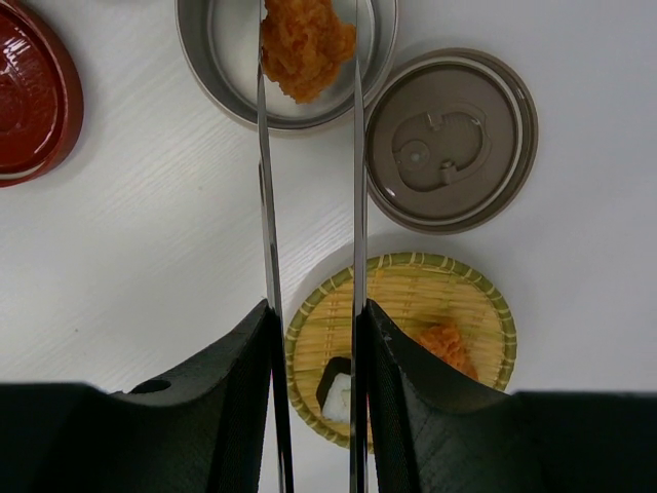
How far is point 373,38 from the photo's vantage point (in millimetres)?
241

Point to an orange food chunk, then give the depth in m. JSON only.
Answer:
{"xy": [306, 42], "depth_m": 0.201}

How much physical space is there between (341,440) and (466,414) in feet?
1.03

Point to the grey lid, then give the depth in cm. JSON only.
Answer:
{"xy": [451, 139], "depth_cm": 26.5}

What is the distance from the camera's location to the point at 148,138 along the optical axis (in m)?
0.26

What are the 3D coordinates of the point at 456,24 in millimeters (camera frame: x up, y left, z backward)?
(138, -78, -244)

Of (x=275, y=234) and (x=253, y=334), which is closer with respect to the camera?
(x=253, y=334)

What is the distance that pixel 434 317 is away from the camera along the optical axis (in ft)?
1.00

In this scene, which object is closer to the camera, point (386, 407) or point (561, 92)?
point (386, 407)

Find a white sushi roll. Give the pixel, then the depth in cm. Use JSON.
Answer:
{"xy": [339, 394], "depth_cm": 29.3}

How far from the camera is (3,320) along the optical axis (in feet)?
0.98

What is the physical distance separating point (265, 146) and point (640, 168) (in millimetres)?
260

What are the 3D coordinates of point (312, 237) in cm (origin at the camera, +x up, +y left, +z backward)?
(0.9, 1.1, -28.6)

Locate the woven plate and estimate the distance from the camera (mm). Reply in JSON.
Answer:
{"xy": [411, 282], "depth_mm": 290}

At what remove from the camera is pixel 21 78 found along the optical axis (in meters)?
0.24

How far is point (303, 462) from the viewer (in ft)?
1.17

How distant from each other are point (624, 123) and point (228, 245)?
0.28 metres

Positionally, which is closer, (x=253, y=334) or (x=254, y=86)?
(x=253, y=334)

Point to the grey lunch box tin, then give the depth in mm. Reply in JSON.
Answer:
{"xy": [206, 62], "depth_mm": 233}

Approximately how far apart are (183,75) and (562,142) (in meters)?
0.25

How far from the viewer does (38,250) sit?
0.924ft

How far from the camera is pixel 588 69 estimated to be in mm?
256
